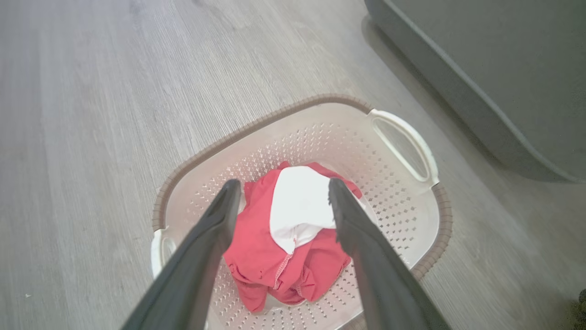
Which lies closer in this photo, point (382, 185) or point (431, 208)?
point (431, 208)

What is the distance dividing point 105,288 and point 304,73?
1.765ft

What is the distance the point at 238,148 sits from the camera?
0.902ft

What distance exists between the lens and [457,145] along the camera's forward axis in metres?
0.439

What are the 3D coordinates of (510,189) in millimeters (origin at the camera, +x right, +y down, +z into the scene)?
(416, 60, 408)

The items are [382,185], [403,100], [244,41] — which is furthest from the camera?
[244,41]

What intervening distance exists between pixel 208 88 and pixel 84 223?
0.337 meters

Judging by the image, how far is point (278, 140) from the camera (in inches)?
12.52

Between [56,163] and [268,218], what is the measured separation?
1.473ft

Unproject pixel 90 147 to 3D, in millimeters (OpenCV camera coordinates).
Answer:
(-392, -19, 426)

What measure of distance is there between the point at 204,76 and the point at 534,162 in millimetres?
611

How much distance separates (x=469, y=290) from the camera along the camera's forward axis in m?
0.341

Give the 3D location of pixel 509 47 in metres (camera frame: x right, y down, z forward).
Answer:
(0.286, -0.144, 0.277)

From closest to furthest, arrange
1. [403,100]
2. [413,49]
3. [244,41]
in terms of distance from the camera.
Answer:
[413,49] < [403,100] < [244,41]

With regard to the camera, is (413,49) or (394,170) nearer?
(394,170)

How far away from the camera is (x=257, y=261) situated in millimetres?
271

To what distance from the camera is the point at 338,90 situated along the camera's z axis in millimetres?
491

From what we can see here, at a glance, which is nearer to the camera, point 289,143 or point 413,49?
point 289,143

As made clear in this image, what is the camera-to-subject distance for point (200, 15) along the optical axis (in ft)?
1.895

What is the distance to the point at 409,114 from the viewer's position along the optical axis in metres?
0.468

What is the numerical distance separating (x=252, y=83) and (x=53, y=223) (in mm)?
449

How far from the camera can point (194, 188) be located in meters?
0.272

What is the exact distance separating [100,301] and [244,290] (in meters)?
0.246
